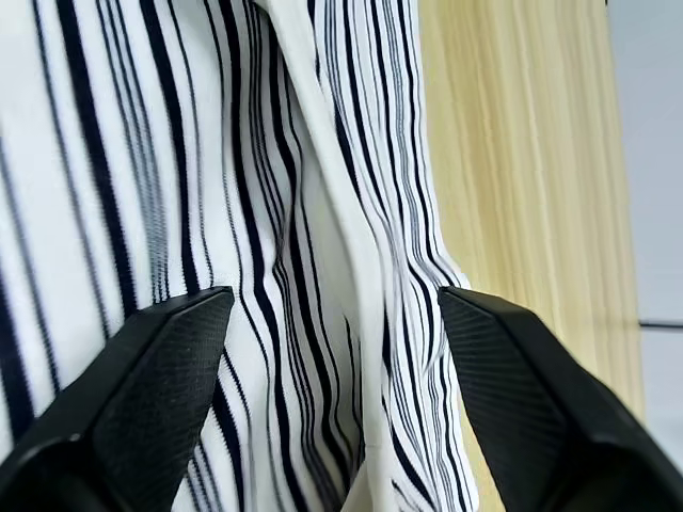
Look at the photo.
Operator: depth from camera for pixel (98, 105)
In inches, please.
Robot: 3.0 in
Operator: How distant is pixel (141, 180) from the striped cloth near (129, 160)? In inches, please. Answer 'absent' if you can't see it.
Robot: 0.2 in
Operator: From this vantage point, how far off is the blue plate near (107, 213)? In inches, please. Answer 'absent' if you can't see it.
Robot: absent
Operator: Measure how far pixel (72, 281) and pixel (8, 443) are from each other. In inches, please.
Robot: 1.3 in
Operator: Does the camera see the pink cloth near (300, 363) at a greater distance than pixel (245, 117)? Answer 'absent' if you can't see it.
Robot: absent
